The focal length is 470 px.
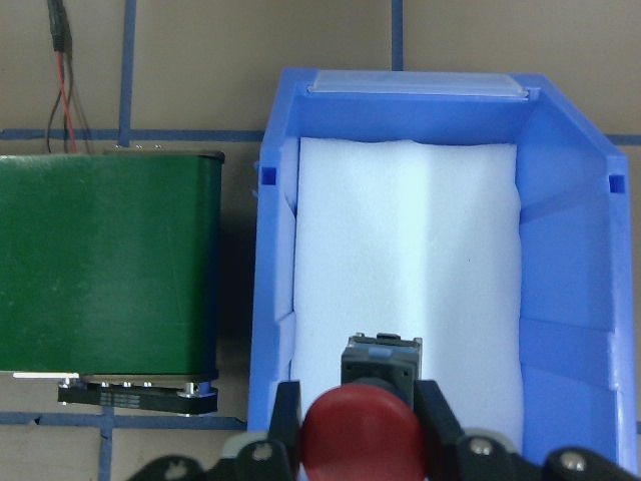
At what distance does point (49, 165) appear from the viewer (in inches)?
12.77

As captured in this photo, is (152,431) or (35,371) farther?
(152,431)

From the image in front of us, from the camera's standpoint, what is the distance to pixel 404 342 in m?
0.185

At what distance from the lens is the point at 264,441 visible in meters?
0.116

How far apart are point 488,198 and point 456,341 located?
11.2cm

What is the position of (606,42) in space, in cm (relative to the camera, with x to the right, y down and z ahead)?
(25.0, -17.4, 40.8)

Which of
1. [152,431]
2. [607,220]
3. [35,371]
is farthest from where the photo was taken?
[152,431]

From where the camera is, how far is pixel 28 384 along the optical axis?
0.380 m

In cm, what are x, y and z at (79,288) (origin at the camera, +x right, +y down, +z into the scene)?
(-16.4, 3.2, 31.4)

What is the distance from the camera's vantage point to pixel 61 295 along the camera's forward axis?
314mm

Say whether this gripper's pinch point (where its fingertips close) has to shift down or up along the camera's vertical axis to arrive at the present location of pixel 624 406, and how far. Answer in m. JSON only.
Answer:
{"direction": "down", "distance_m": 0.030}

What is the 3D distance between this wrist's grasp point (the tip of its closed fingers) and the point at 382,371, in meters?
0.016

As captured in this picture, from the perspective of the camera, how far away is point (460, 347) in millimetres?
349

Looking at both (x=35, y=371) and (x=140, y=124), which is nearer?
(x=35, y=371)

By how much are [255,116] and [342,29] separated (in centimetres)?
10.9

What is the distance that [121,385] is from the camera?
0.320 metres

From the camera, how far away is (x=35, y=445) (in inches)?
14.76

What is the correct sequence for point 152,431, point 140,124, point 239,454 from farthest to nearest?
point 140,124, point 152,431, point 239,454

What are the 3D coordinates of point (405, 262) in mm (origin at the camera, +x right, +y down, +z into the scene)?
(63, 16, 356)

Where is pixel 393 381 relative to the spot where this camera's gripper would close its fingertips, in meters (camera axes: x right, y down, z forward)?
(0.013, -0.008, 0.005)

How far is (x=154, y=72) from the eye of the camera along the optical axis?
406 millimetres

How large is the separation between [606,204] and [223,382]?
298mm

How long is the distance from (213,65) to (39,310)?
9.46 inches

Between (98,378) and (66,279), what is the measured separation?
0.230 feet

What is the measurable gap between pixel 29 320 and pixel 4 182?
3.85 inches

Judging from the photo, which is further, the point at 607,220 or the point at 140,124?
the point at 140,124

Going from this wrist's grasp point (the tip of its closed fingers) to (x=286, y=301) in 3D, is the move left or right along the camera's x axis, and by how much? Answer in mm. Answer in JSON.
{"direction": "left", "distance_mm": 35}
